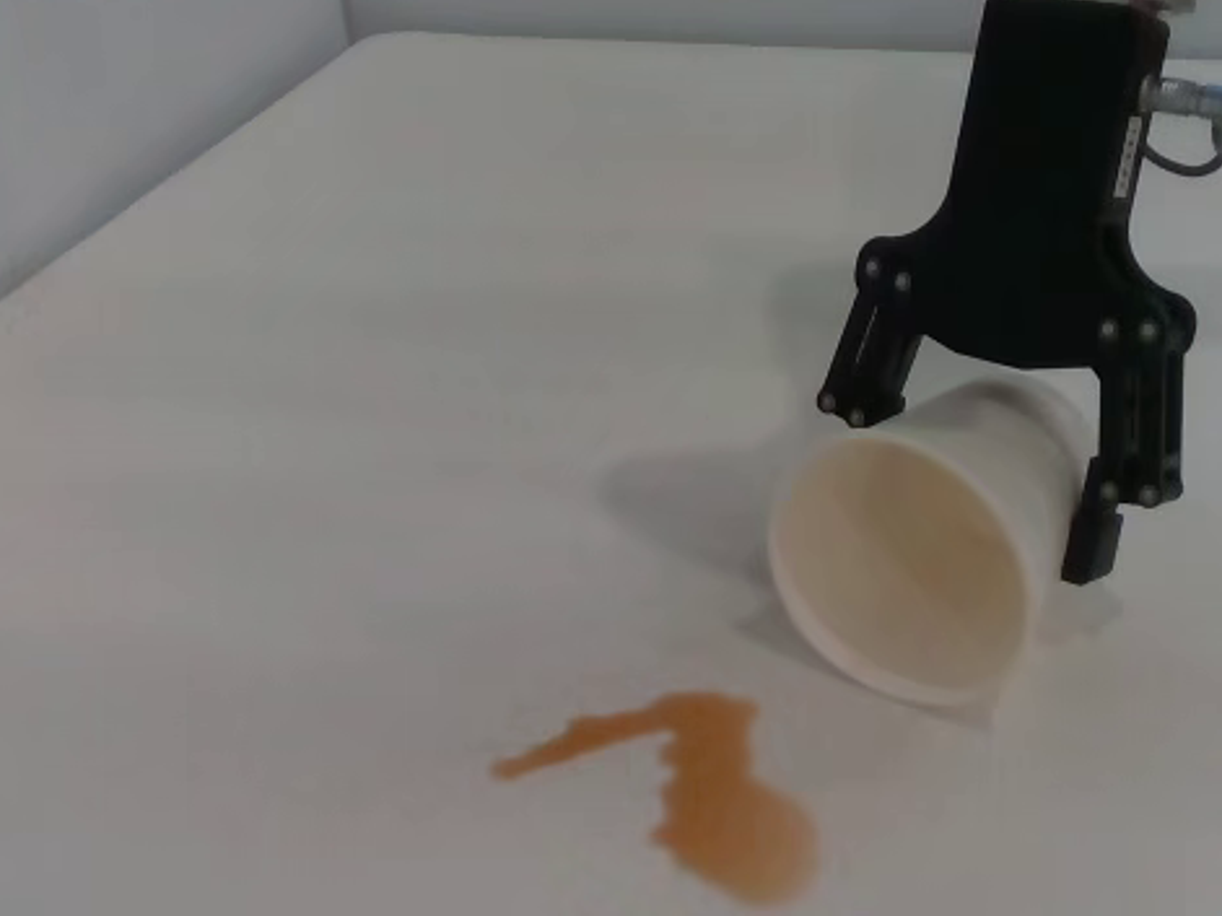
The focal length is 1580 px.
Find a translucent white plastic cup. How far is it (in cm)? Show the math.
Pixel: (914, 556)
Endpoints: (771, 506), (1061, 562)
Size in pixels = sqrt((1061 - 771)^2 + (562 - 506)^2) = 295 px
Physical size ≈ 7.8 cm
Depth = focal length * physical size / size in pixels = 1580 * 7.8 / 295 = 41.8 cm
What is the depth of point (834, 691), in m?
0.410
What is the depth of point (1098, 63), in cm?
37.4
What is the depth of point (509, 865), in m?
0.357
